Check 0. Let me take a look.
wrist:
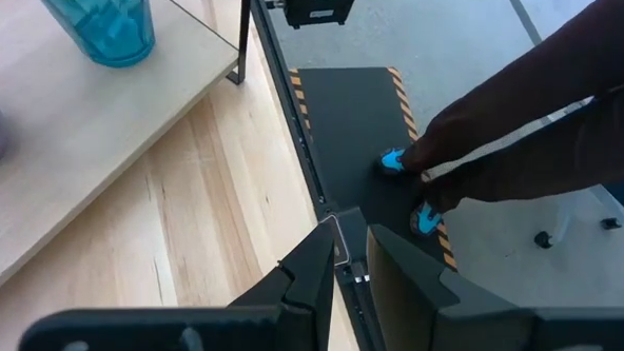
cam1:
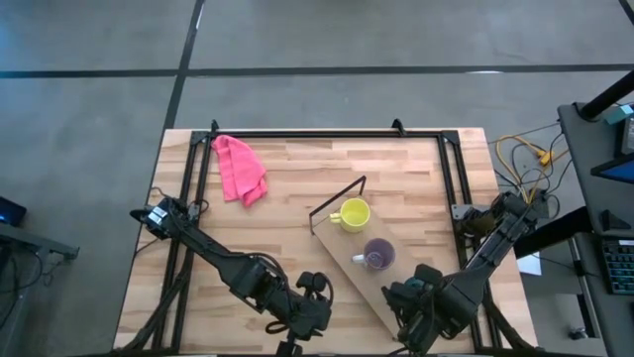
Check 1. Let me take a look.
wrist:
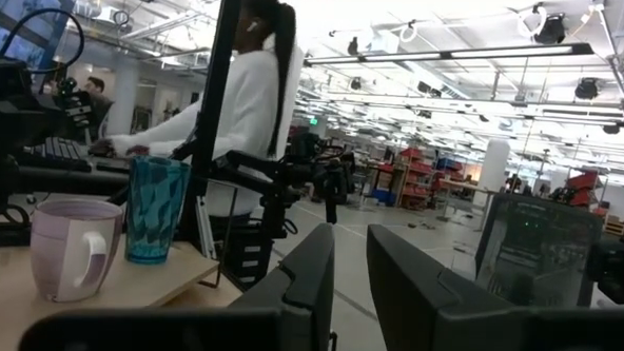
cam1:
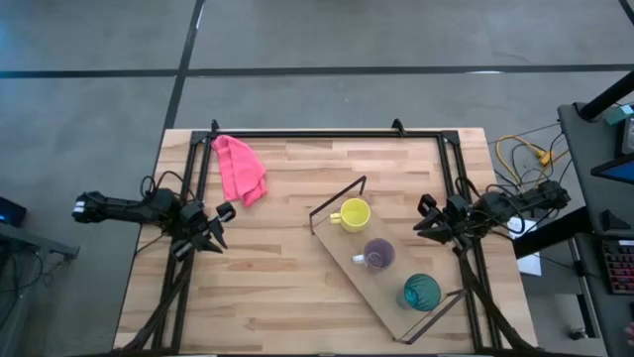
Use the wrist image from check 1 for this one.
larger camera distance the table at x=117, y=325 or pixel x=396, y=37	pixel x=396, y=37
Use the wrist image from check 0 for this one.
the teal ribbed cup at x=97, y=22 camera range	257 mm
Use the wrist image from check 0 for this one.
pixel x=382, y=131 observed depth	1344 mm
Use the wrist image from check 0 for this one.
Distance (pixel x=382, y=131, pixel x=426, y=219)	384 mm
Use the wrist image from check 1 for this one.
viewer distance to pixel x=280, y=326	35 mm
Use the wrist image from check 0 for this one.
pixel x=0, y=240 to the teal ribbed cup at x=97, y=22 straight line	170 mm
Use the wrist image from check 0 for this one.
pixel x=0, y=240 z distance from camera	240 mm
